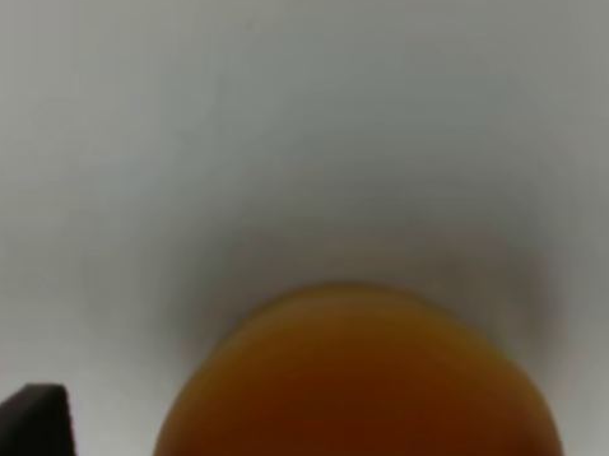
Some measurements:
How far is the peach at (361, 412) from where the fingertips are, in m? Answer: 0.013 m
